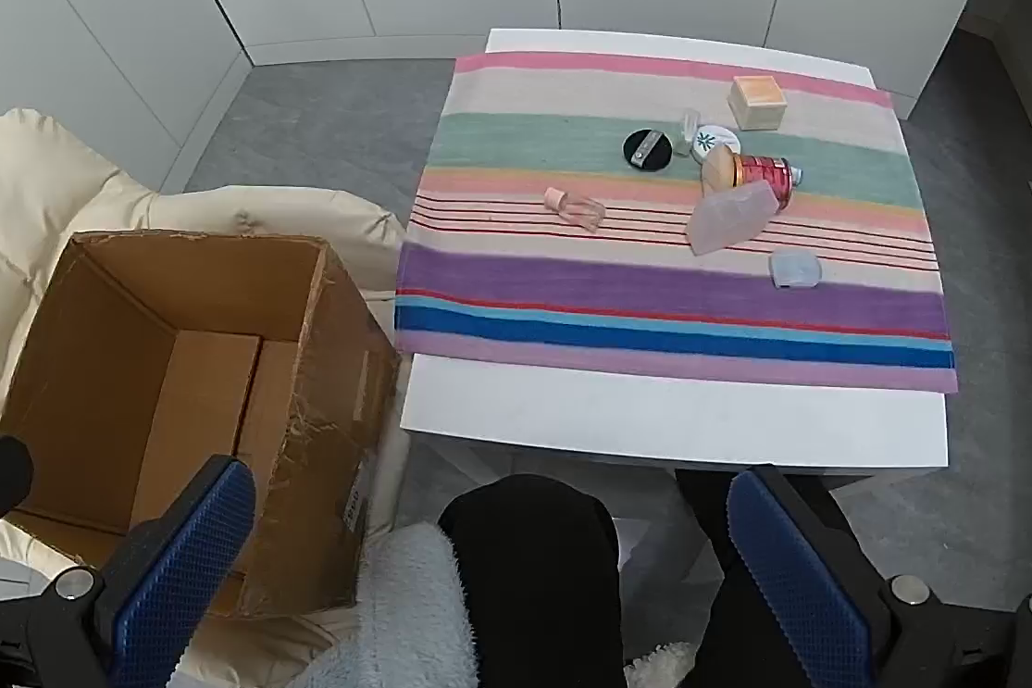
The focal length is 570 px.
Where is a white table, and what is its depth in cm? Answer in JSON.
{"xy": [671, 431], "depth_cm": 47.6}
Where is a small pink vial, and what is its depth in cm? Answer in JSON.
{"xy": [576, 208], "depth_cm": 57.4}
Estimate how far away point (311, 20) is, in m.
1.30
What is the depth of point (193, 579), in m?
0.08
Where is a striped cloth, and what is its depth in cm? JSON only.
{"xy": [671, 292], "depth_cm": 53.0}
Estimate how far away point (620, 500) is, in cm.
91.0
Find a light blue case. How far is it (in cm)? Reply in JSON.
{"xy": [796, 270], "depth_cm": 50.9}
